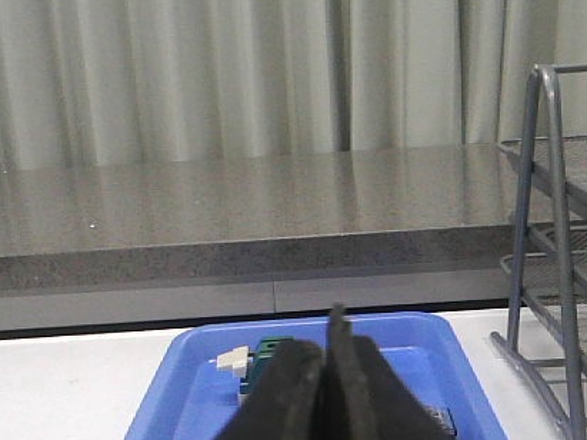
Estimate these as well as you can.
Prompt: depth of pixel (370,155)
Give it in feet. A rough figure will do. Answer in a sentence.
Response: From the viewpoint of this photo, pixel (370,155) is 4 feet away.

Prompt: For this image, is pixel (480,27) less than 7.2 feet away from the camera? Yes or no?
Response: yes

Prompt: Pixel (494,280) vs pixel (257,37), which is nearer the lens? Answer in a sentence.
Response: Between pixel (494,280) and pixel (257,37), the one more in the foreground is pixel (494,280).

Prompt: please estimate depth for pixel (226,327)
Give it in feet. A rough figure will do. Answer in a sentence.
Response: Along the camera's viewing axis, pixel (226,327) is 2 feet out.

